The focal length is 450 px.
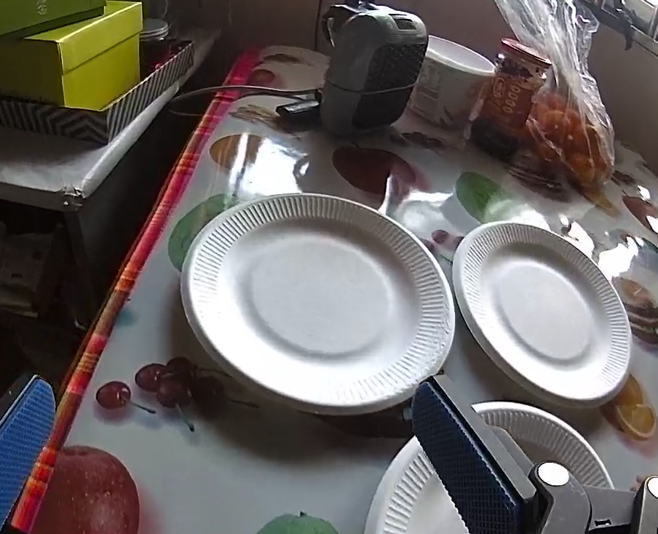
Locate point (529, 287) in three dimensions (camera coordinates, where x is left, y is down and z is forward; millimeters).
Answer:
(-165, 17, 340)

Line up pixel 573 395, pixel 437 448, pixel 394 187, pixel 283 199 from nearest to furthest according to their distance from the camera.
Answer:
1. pixel 437 448
2. pixel 573 395
3. pixel 283 199
4. pixel 394 187

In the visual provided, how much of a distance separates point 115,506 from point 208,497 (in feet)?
0.150

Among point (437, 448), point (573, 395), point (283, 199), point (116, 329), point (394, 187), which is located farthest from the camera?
point (394, 187)

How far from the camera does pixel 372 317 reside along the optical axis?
28.7cm

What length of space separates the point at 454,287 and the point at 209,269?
0.170 meters

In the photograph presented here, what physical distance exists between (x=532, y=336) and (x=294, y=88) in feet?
1.243

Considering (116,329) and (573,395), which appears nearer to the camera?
(116,329)

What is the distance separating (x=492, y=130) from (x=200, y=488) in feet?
1.572

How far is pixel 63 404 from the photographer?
200mm

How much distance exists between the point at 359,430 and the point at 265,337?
0.076 metres

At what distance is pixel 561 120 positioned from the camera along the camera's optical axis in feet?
1.646

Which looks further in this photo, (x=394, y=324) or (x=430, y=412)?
(x=394, y=324)

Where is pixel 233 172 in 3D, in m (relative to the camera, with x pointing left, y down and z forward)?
(0.079, -0.079, 0.362)

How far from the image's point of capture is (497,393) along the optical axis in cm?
27.2

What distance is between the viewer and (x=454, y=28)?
0.653 metres

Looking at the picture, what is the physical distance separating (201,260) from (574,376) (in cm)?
27.5

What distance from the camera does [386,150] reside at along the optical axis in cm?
45.1

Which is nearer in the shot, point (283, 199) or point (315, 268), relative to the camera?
point (315, 268)

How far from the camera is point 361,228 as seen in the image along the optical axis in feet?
1.086

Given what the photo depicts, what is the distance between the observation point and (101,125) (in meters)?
0.355

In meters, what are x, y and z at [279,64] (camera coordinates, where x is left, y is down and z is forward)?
(0.058, -0.271, 0.556)

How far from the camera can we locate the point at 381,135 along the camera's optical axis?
0.472m
